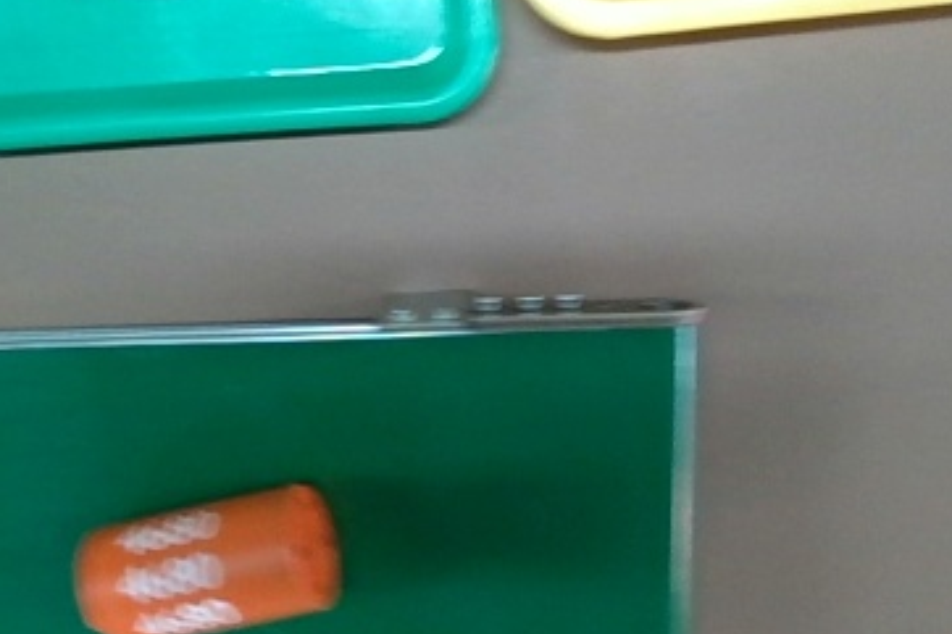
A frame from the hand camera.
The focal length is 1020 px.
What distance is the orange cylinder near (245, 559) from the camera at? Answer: 34.9 cm
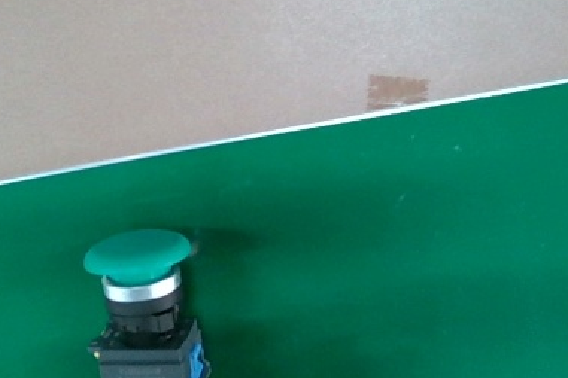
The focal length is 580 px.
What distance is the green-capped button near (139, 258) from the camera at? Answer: 21.5 cm
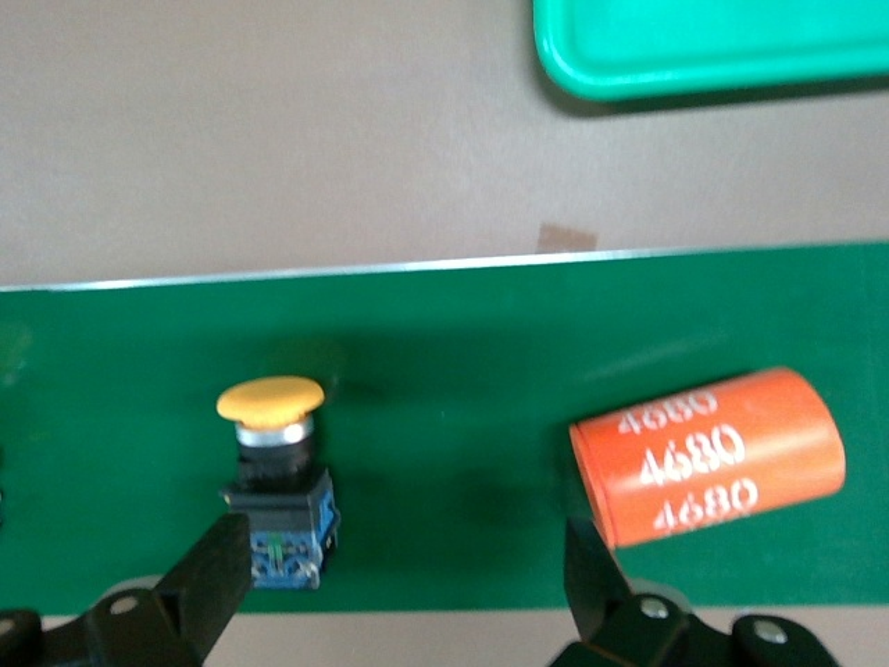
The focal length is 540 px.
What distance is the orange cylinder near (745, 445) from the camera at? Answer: 18.3 cm
